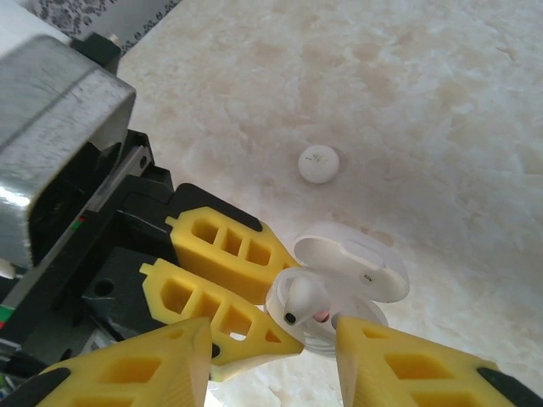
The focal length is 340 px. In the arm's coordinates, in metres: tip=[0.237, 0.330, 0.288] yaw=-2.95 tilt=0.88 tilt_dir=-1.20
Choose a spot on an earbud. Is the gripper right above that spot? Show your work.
Earbud: pixel (308, 298)
Going straight down, the gripper lands at: (290, 337)
Error right in the image ~ 0.008 m
Error up in the image ~ 0.012 m
Image right, in the arm's axes = (cos(yaw), sin(yaw)) = (cos(-2.95), sin(-2.95)) = (-0.982, -0.190)
Image up, in the arm's axes = (-sin(yaw), cos(yaw)) = (0.190, -0.982)
Move = error right * image right + error up * image up = 0.008 * (-0.982, -0.190) + 0.012 * (0.190, -0.982) = (-0.006, -0.013) m
Goal = tip + move = (0.237, 0.330) + (-0.006, -0.013) = (0.231, 0.317) m
Length of the move = sqrt((-0.006)**2 + (-0.013)**2) = 0.014 m
Lined up (within 0.02 m)? 0.014 < 0.02, so yes
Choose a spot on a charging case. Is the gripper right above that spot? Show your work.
Charging case: pixel (359, 271)
Going straight down, the gripper lands at: (290, 337)
Error right in the image ~ 0.026 m
Error up in the image ~ 0.022 m
Image right, in the arm's axes = (cos(yaw), sin(yaw)) = (cos(-2.95), sin(-2.95)) = (-0.982, -0.190)
Image up, in the arm's axes = (-sin(yaw), cos(yaw)) = (0.190, -0.982)
Move = error right * image right + error up * image up = 0.026 * (-0.982, -0.190) + 0.022 * (0.190, -0.982) = (-0.021, -0.027) m
Goal = tip + move = (0.237, 0.330) + (-0.021, -0.027) = (0.216, 0.303) m
Length of the move = sqrt((-0.021)**2 + (-0.027)**2) = 0.034 m
Lined up (within 0.02 m)? 0.034 >= 0.02, so no
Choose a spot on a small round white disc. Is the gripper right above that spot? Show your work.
Small round white disc: pixel (319, 160)
Going straight down, the gripper lands at: (290, 337)
Error right in the image ~ 0.005 m
Error up in the image ~ 0.207 m
Image right, in the arm's axes = (cos(yaw), sin(yaw)) = (cos(-2.95), sin(-2.95)) = (-0.982, -0.190)
Image up, in the arm's axes = (-sin(yaw), cos(yaw)) = (0.190, -0.982)
Move = error right * image right + error up * image up = 0.005 * (-0.982, -0.190) + 0.207 * (0.190, -0.982) = (0.034, -0.204) m
Goal = tip + move = (0.237, 0.330) + (0.034, -0.204) = (0.271, 0.126) m
Length of the move = sqrt(0.034**2 + (-0.204)**2) = 0.207 m
Lined up (within 0.02 m)? 0.207 >= 0.02, so no
